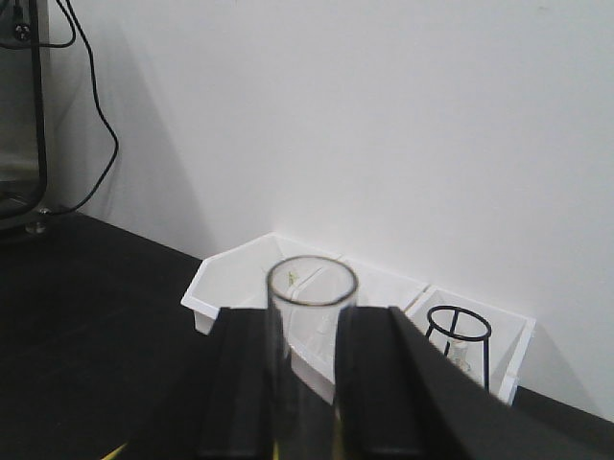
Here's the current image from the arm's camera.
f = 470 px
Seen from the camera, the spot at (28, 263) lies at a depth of 939 millimeters.
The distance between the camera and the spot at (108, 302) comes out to 825 millimeters.
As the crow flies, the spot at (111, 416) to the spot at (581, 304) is 623 millimeters.
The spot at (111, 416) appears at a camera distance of 577 millimeters.
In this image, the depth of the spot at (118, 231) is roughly 1136 millimeters.
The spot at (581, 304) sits 647 millimeters from the camera.
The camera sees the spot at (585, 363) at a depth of 660 millimeters.
